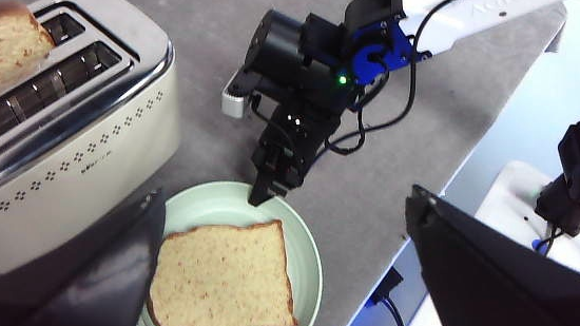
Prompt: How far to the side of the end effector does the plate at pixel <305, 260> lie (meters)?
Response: That's 0.019m to the right.

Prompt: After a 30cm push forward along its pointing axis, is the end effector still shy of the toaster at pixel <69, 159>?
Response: Nope.

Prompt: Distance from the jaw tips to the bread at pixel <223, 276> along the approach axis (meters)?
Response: About 0.289m.

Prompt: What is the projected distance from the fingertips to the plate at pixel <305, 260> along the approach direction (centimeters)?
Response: About 31.4cm along the axis.

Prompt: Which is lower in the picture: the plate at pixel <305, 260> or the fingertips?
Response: In the picture, the plate at pixel <305, 260> appears lower than the fingertips.

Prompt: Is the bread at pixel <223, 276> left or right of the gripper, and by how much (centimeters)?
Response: My estimate is 6.7cm to the left.

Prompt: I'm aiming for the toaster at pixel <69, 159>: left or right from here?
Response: Left, as far as I can tell.

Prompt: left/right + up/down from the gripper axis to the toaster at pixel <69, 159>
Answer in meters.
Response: Go 0.184m to the left and 0.113m down.

